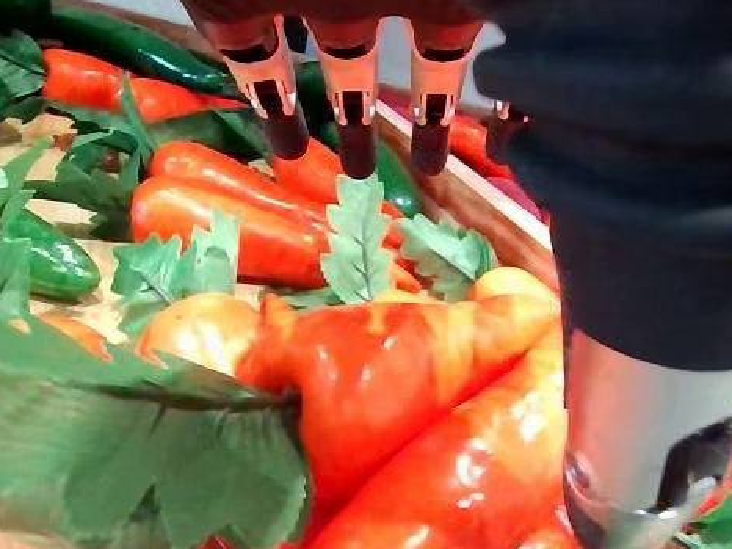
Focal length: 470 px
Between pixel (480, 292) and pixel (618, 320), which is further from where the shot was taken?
The farther one is pixel (480, 292).
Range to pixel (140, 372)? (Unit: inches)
Close to 3.5 inches.
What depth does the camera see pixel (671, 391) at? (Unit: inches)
I'd say 2.3 inches.
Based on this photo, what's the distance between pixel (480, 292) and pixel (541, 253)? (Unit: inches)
They're about 2.0 inches apart.
